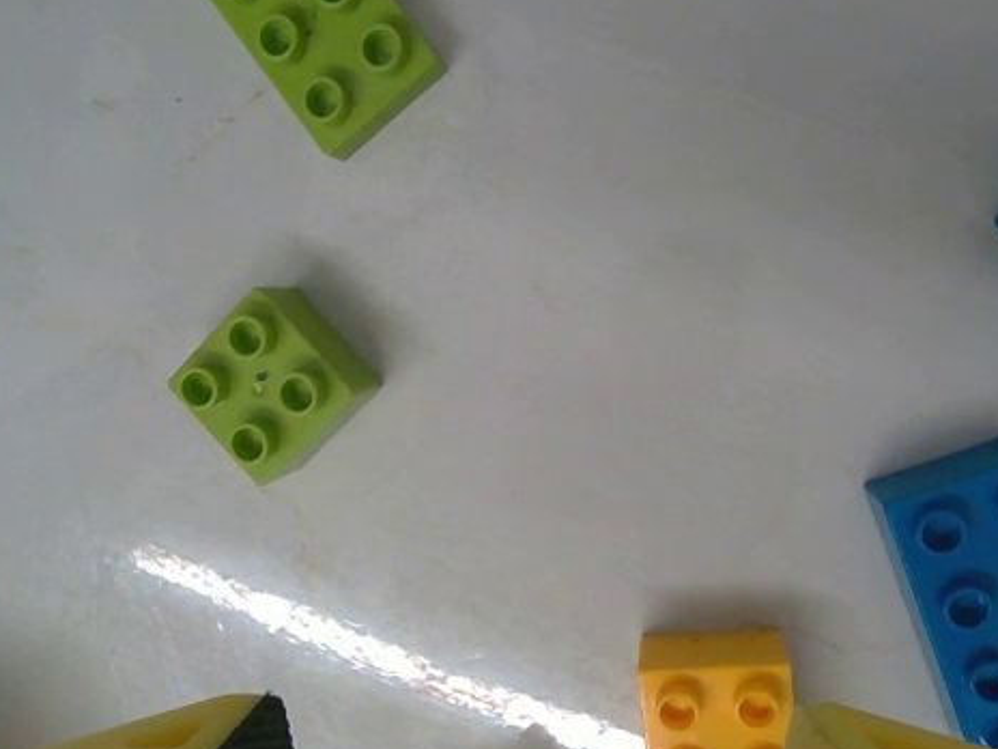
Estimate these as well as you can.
### Do you think the lime green studded plastic brick @ 276,379 is narrow enough for the gripper fingers if they open to 1 centimeter? Answer in JSON.
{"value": false}

### The blue brick @ 979,530 is fixed in place; which horizontal direction should the lime green studded plastic brick @ 276,379 be shifted to reach it? Answer in JSON.
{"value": "right"}

### The blue brick @ 979,530 remains still. In the picture, must the lime green studded plastic brick @ 276,379 travel down or up to get to it? Answer in JSON.
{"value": "down"}

